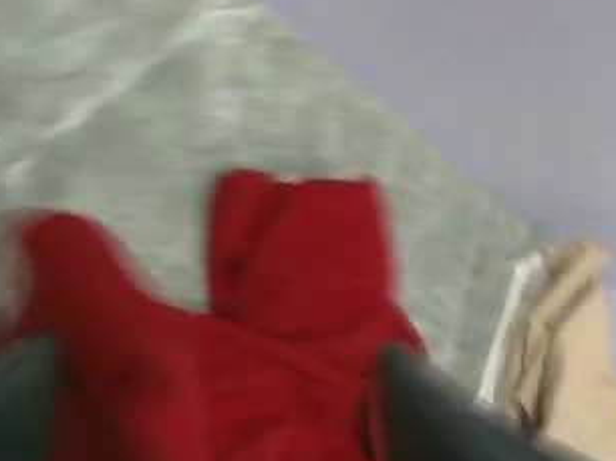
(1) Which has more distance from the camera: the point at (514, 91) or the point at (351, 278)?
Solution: The point at (514, 91).
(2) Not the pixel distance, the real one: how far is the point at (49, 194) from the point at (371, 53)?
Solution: 25.3 centimeters.
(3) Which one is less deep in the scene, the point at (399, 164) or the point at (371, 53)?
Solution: The point at (371, 53).
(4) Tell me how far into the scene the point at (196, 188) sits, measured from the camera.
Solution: 41.9 centimeters.
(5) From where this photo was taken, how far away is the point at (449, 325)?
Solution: 65.0 centimeters.
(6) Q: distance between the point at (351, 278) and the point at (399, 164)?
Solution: 16.8 centimeters.
